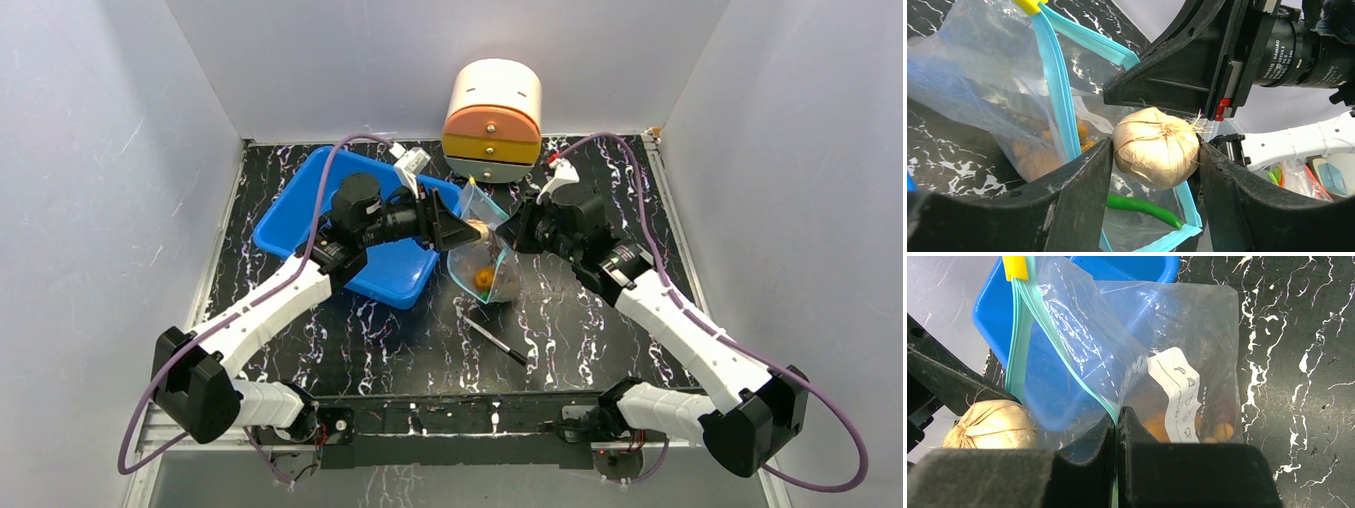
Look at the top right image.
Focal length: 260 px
(1) Where is the tan garlic-like bulb at (1156, 155) left-right relative to the gripper fingers, and how far (m)?
Solution: right 0.001m
